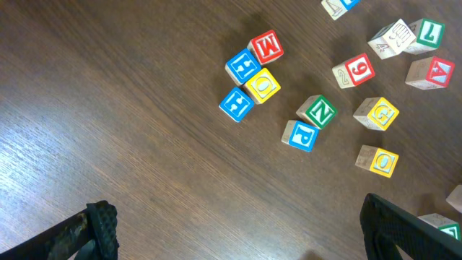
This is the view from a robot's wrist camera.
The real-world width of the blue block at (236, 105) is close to 1.2 in.
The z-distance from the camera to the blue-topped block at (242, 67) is 10.6 in.
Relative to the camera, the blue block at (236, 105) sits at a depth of 10.7 in.
